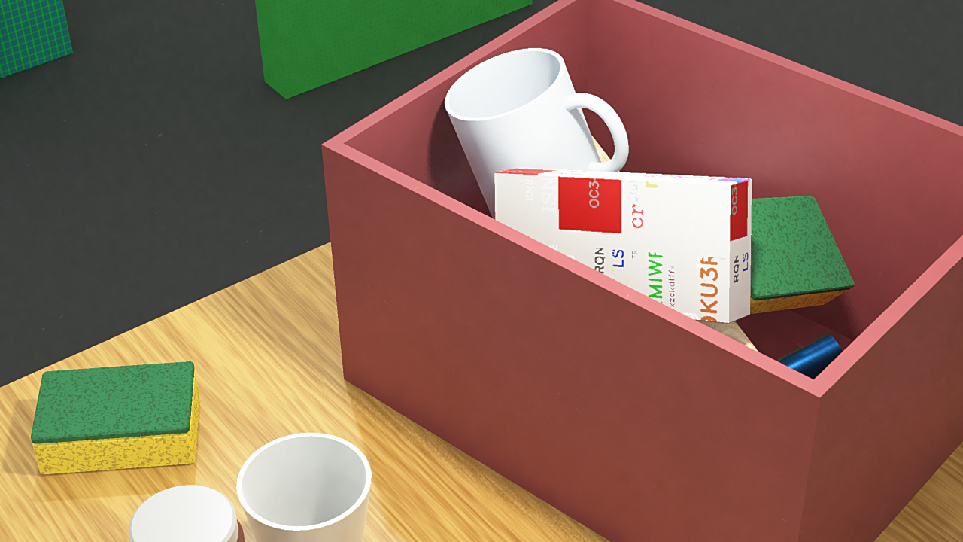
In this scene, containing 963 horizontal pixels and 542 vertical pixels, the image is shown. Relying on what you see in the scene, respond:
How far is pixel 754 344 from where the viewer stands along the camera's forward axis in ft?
4.173

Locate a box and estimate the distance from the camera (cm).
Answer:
(642, 232), 105.6 cm

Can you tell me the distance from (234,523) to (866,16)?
8.548 ft

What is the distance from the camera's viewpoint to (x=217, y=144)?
2.962 m

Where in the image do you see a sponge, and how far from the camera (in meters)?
[116,418], 1.168 meters

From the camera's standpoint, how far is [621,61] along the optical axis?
1.294m

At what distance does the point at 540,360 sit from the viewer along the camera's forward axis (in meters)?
1.068

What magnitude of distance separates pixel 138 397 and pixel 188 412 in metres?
0.043

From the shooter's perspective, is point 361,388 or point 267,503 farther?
point 361,388

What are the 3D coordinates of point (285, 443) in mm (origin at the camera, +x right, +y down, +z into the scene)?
(-132, 115, 1080)

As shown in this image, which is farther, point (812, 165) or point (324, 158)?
point (812, 165)

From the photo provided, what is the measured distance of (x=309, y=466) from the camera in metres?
1.093

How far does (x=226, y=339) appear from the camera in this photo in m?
1.292

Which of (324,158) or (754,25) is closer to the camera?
(324,158)

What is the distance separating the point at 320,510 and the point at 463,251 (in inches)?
8.26

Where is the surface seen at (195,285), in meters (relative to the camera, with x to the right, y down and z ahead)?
(-0.470, 0.024, 2.638)

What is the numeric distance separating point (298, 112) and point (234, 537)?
7.064 ft

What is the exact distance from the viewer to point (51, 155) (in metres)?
2.943

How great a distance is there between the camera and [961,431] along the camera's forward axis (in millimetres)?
1174
